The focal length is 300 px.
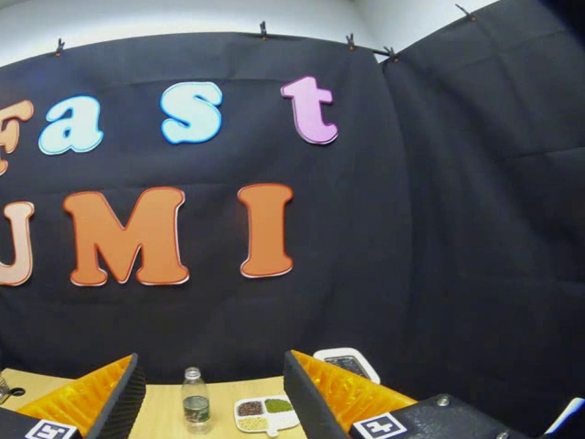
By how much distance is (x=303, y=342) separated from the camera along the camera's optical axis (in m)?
0.922

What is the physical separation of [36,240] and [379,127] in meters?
1.251

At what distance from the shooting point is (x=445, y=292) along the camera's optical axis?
86.5cm

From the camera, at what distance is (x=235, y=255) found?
843mm

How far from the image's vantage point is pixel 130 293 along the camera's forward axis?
2.339 feet

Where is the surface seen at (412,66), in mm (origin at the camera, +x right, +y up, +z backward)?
(533, 669, -942)

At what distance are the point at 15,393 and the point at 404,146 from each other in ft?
5.289

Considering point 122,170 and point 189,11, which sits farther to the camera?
point 189,11

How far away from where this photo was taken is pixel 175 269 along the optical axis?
0.764 meters

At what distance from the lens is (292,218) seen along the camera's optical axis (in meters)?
0.915

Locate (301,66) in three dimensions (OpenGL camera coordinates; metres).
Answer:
(0.076, 0.641, -0.960)

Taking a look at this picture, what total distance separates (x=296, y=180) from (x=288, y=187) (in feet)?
0.126

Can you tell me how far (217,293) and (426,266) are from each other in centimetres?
72.1

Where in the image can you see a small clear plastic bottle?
[196,399]

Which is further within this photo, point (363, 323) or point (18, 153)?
point (363, 323)

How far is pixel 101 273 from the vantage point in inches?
26.55

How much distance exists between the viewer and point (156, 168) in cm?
74.6

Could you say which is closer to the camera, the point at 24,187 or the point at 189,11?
the point at 24,187
